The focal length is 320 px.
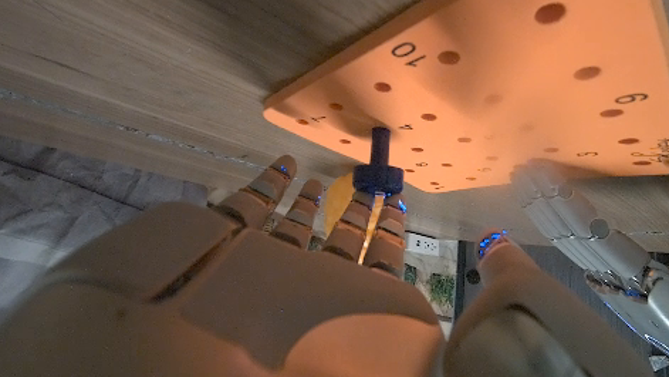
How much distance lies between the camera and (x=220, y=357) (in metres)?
0.054

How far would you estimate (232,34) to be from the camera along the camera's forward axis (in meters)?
0.105

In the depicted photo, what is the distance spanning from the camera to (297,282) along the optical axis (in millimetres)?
67

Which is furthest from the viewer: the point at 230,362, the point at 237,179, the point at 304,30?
the point at 237,179

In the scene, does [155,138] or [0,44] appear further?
[155,138]

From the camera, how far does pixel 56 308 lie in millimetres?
55

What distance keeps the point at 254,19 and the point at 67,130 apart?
17.7 centimetres

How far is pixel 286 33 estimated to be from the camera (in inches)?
3.92

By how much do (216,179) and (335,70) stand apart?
6.88 inches

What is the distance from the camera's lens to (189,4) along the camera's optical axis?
9.6cm

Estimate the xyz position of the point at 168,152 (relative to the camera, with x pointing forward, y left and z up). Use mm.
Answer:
(217, 108, 22)

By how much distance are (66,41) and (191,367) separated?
5.13 inches

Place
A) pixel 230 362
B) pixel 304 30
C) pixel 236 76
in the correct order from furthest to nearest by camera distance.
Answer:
pixel 236 76 → pixel 304 30 → pixel 230 362

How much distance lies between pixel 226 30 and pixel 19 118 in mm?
180

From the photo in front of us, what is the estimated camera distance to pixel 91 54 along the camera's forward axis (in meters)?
0.129

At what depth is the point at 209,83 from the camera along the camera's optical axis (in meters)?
0.133

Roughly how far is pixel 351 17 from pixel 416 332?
77 millimetres

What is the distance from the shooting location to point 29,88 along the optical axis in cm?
16.4

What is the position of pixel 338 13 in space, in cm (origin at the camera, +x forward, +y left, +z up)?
(8.8, -0.1, 4.6)

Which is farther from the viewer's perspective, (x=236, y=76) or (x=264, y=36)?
(x=236, y=76)

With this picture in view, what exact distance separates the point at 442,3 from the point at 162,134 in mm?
171

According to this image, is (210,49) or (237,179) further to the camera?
(237,179)

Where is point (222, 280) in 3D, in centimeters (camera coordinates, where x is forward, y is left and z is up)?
(6.4, 2.1, -1.6)
